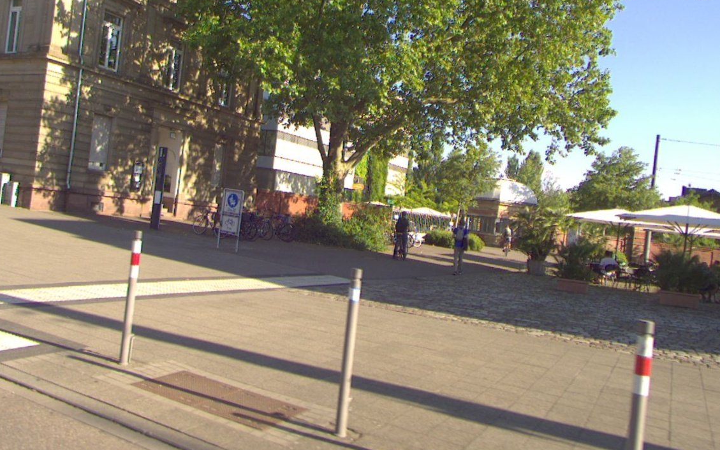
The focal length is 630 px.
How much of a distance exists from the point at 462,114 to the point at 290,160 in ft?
102

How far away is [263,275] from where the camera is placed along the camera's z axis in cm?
1331

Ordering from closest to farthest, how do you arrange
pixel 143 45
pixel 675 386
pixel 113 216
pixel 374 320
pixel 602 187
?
1. pixel 675 386
2. pixel 374 320
3. pixel 113 216
4. pixel 143 45
5. pixel 602 187

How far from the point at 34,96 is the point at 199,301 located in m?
16.7

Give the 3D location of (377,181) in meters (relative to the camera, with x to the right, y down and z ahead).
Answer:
(2.08, -5.16, 77.54)

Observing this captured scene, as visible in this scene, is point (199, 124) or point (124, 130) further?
point (199, 124)

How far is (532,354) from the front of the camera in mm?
8075

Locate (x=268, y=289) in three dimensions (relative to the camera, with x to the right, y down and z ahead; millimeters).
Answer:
(-1697, 1138, 11515)

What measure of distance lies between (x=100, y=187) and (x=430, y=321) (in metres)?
18.4

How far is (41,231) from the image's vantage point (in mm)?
15700

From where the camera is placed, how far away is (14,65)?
2229cm

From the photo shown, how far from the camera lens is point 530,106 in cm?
2640

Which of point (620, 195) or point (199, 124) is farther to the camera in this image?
point (620, 195)

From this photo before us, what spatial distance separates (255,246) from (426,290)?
25.4ft

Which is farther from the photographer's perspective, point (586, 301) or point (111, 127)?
point (111, 127)

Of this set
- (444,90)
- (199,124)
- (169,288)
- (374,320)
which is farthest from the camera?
(444,90)

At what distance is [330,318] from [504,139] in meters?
23.8

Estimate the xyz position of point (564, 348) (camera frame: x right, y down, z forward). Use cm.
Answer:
(269, 158, 869)

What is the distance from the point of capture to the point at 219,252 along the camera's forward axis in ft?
55.1

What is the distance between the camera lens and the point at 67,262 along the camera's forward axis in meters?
11.2

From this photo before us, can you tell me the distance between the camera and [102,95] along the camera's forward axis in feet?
77.6

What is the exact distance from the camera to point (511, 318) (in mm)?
11236

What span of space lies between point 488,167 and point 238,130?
1643 centimetres
